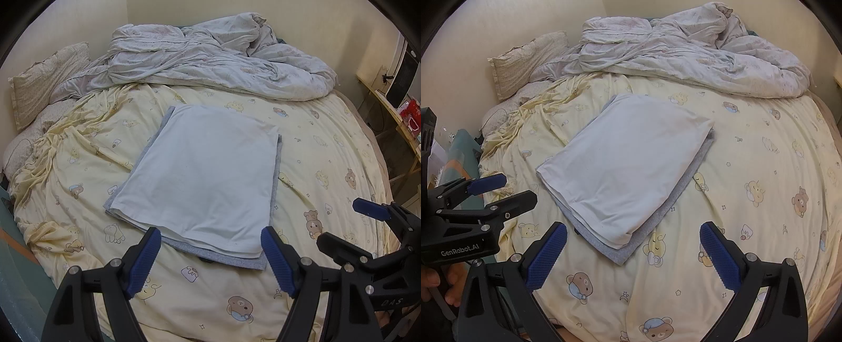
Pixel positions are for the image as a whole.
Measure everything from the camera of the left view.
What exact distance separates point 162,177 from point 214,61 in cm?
57.2

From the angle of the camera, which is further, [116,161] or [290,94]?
[290,94]

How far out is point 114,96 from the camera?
509 mm

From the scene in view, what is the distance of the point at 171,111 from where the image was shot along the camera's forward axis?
433 mm

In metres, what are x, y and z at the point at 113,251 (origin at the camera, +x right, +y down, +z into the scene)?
(-0.192, 0.135, 0.256)

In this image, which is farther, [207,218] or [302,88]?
[302,88]

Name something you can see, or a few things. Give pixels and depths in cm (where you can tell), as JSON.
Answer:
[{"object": "grey folded garment", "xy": [226, 256], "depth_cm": 25.3}, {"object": "pillow", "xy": [45, 79]}, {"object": "rumpled duvet", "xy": [223, 61], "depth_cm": 55.9}, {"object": "bed", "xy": [329, 158], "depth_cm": 38.0}]

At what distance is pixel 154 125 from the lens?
43.4 centimetres

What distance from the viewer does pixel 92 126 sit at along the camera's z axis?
43.3cm

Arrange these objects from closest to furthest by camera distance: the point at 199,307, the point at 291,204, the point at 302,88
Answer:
1. the point at 199,307
2. the point at 291,204
3. the point at 302,88

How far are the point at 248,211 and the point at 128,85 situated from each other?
0.697 meters

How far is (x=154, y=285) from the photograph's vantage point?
227 mm

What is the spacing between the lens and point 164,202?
298 millimetres

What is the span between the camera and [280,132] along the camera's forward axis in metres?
0.429

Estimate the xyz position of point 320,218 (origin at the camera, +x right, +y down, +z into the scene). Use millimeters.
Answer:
(244, 81, 296)

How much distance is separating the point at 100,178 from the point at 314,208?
52.2 centimetres

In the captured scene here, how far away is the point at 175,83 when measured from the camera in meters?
0.551

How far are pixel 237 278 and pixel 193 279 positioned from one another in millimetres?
76
